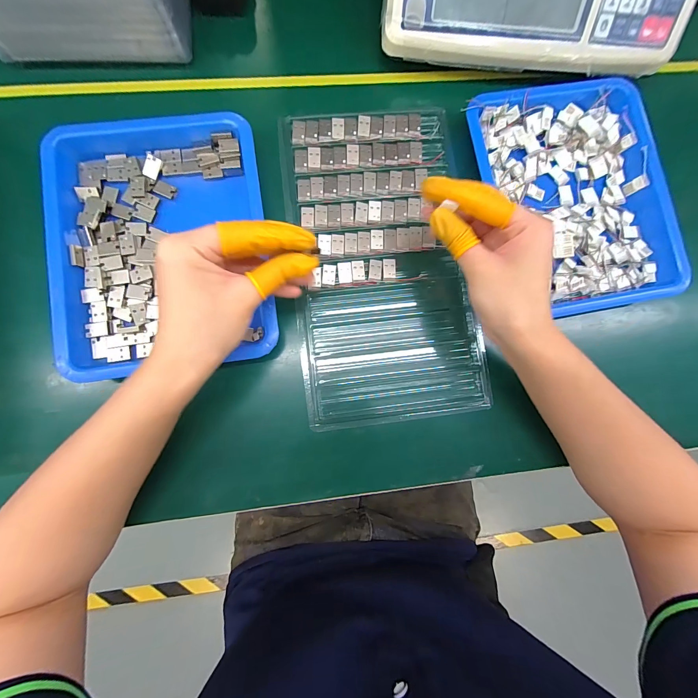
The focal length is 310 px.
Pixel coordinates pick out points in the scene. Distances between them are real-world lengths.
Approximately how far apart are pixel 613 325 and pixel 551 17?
286 mm

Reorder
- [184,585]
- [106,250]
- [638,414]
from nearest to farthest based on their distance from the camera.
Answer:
1. [638,414]
2. [106,250]
3. [184,585]

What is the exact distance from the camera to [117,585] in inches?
38.72

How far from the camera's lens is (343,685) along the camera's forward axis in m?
0.216

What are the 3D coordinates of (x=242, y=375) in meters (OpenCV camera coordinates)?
(-0.094, 0.023, 0.276)

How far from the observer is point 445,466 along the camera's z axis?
0.284 metres

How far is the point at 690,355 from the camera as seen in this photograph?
12.03 inches

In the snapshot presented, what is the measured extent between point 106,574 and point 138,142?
1254 mm

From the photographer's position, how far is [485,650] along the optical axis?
0.236m

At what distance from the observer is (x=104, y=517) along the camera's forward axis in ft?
0.743

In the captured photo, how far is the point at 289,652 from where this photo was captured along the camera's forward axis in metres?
0.247

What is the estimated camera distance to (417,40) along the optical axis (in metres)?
0.285

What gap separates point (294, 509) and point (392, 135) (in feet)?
1.473

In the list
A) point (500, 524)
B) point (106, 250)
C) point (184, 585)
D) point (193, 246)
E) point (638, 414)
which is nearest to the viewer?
point (193, 246)

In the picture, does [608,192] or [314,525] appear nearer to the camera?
[608,192]

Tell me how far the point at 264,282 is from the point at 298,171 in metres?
0.150

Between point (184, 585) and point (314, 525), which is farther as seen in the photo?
point (184, 585)

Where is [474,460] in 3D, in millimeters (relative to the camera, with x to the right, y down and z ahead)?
(115, 102, 286)

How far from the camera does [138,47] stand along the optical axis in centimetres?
27.9

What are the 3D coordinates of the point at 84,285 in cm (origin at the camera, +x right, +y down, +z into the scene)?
(-22.2, -5.3, 26.3)

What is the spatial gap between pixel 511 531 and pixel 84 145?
134.6 centimetres

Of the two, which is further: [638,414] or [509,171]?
[509,171]

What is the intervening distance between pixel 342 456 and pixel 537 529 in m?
1.109
